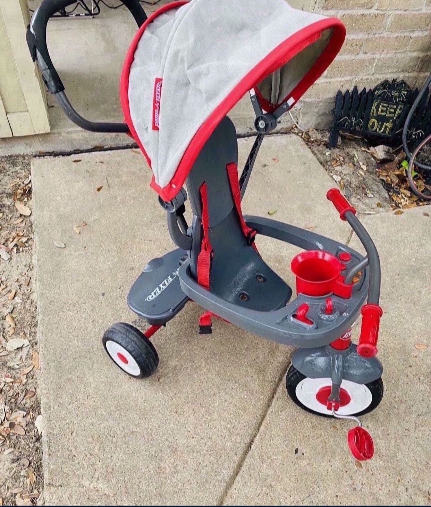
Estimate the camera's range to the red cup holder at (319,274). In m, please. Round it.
Roughly 1.4 m
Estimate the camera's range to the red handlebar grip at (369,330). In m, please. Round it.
Roughly 1.1 m
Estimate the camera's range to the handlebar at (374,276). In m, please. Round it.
Roughly 1.2 m
